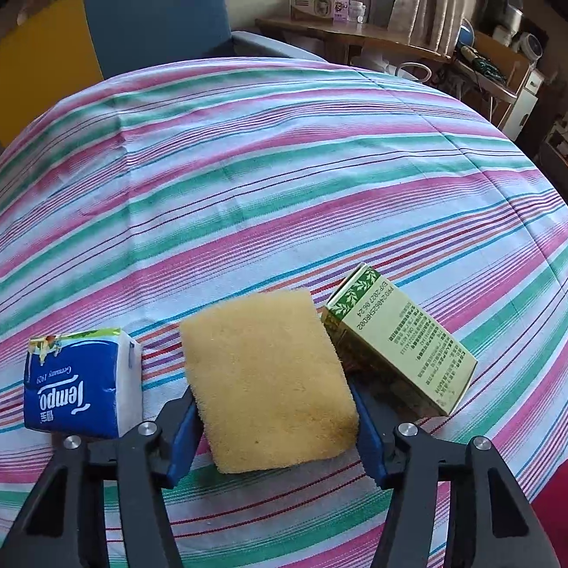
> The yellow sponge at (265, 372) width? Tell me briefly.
Somewhere near 2.2 inches.
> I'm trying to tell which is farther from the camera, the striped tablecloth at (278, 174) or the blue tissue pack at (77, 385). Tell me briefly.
The striped tablecloth is the farther one.
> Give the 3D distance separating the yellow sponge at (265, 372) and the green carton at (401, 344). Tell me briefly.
Close to 2.1 inches.
